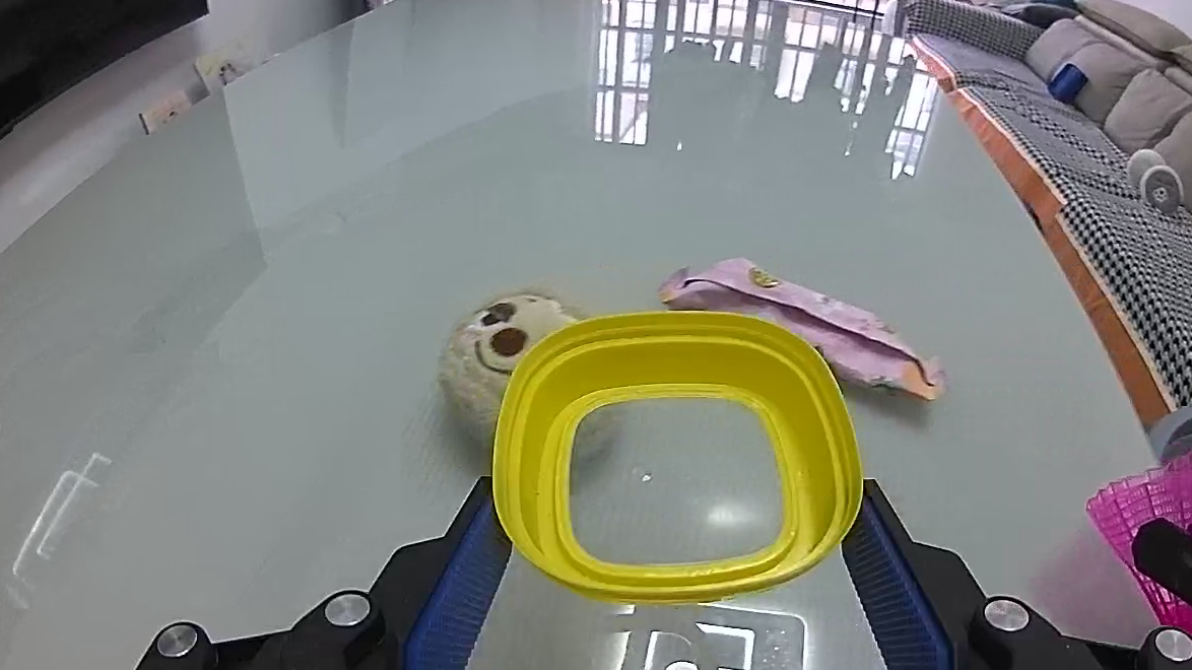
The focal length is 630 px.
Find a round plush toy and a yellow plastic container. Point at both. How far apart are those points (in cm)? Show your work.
Round plush toy: pixel (493, 340), depth ≈ 21.6 cm
Yellow plastic container: pixel (584, 367), depth ≈ 13.6 cm
Offset in the image plane ≈ 4.5 cm
Depth offset = 21.6 − 13.6 = 8.0 cm
Total distance = √(offset in the image plane² + depth offset²) = √(4.5² + 8.0²) = 9.2 cm
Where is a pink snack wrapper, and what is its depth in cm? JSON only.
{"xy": [849, 335], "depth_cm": 26.3}
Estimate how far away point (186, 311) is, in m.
0.266
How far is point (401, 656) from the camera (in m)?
0.066
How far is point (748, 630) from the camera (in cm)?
18.1
